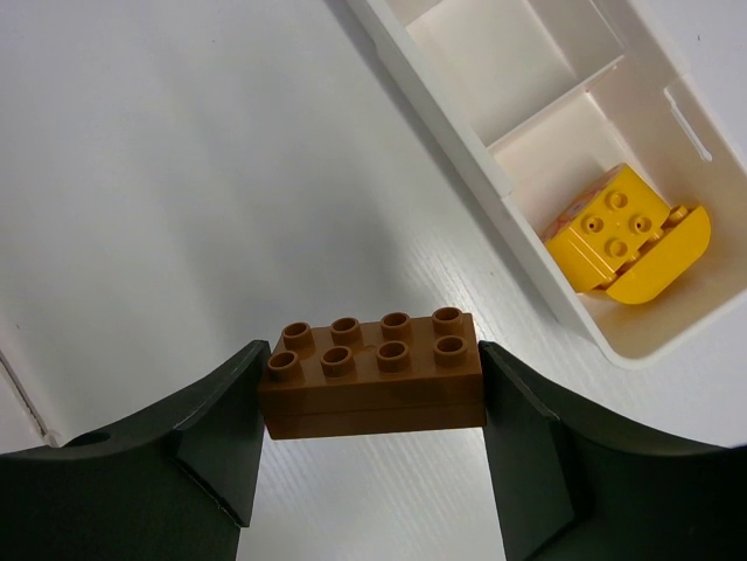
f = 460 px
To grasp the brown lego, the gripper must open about 1.3 inches.
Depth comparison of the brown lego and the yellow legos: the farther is the yellow legos.
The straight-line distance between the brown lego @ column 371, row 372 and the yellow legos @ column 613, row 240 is 5.9 inches.
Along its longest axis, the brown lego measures 2.4 inches.
